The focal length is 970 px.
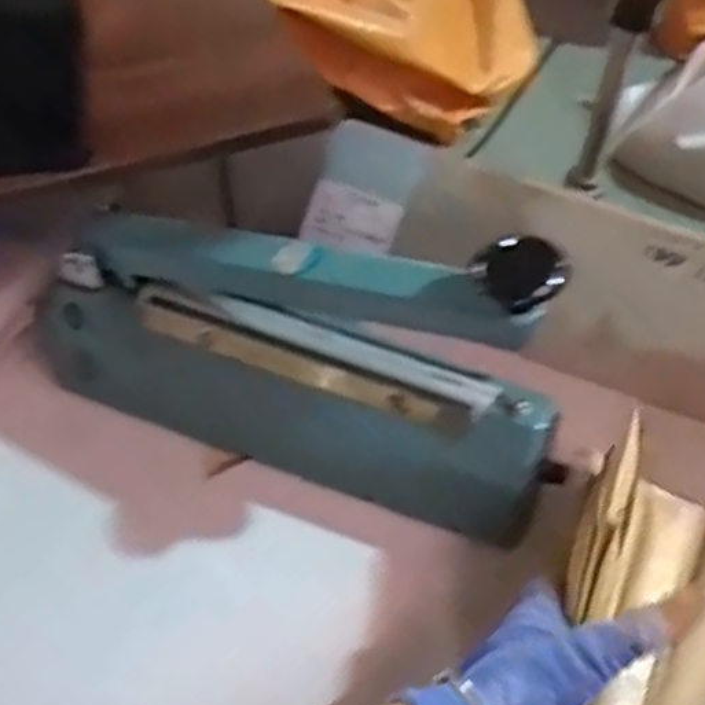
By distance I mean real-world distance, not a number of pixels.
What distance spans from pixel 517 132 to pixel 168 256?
3.491ft

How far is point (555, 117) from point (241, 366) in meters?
1.07

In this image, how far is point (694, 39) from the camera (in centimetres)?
163.4

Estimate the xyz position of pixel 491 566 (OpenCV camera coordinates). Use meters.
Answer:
(0.083, 0.128, 0.570)

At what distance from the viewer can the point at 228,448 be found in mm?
613

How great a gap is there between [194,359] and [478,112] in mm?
1028

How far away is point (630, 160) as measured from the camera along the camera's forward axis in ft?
4.75

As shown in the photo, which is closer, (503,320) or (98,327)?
(503,320)

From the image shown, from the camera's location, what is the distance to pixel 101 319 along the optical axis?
0.58 meters

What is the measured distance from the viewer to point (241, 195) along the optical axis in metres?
0.65

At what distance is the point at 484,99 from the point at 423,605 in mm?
1086

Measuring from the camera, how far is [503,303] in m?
0.46

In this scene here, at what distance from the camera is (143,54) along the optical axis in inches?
22.86

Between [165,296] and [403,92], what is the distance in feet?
3.08

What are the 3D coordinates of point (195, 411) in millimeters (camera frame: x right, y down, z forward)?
(-97, 37, 610)

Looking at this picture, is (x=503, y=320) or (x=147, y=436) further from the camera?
(x=147, y=436)

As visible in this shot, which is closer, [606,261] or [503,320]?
[503,320]

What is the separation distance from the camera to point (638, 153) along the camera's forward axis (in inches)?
56.47

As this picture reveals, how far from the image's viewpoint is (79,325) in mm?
587

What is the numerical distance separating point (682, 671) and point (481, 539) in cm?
17.1

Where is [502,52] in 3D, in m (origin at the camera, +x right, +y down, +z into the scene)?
(0.230, -0.455, 1.504)
